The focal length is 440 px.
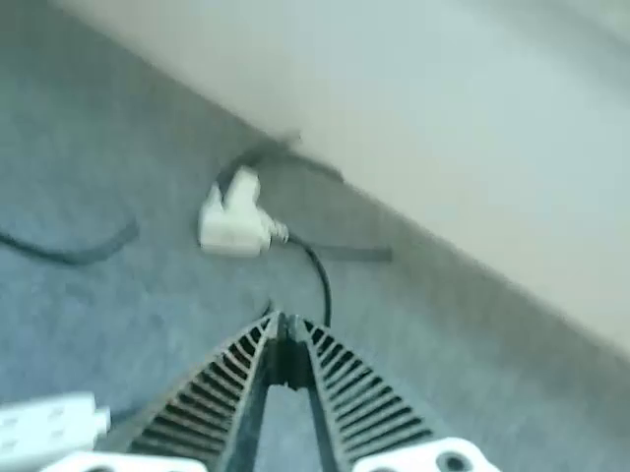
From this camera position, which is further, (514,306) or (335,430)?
(514,306)

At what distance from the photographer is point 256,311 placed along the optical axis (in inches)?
14.05

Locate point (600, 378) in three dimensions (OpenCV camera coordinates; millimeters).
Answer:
(279, 143, 452)

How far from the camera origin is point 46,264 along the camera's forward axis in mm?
320

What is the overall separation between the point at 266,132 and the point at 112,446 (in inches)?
17.80

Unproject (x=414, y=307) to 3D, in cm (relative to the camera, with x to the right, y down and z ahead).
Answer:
(8.4, 6.6, 41.9)

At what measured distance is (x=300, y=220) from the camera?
43.7 cm

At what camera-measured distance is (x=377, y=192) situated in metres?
0.483

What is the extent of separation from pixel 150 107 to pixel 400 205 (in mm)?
282

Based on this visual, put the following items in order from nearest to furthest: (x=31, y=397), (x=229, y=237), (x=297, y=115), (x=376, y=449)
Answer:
(x=376, y=449), (x=31, y=397), (x=229, y=237), (x=297, y=115)

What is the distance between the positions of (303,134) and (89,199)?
0.219 m

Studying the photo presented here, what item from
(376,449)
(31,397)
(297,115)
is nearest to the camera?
(376,449)

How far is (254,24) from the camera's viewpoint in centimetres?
42.6

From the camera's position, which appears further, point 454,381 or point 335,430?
point 454,381

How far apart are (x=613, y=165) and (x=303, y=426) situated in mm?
330

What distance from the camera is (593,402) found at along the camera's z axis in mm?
428

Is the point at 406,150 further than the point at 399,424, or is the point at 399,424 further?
the point at 406,150

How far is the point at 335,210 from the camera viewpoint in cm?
46.3

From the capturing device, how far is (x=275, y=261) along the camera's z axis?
394mm

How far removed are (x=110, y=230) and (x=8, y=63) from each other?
0.228 metres

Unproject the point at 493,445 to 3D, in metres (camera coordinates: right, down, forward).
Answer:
(0.135, 0.168, 0.360)

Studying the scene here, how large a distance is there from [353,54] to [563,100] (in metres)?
0.182

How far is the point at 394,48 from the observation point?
39.1 cm
